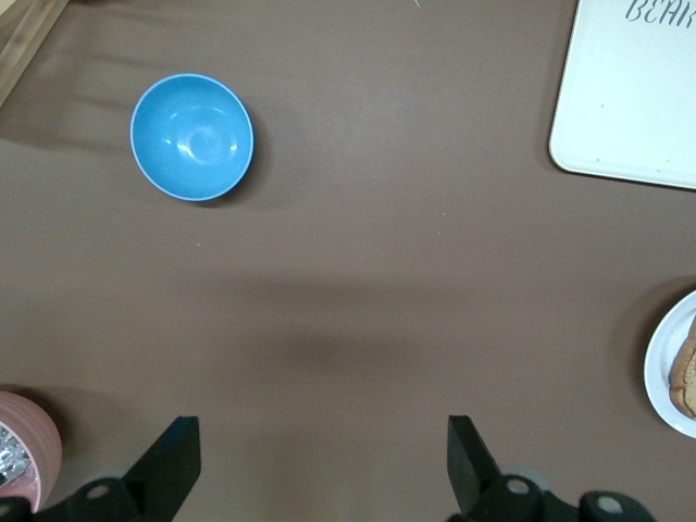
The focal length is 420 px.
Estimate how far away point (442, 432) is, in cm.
57.4
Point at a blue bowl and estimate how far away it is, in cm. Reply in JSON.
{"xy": [191, 135], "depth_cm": 49.5}
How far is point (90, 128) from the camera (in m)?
0.504
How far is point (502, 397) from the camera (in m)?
0.566
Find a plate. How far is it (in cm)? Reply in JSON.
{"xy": [670, 334], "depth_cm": 53.8}
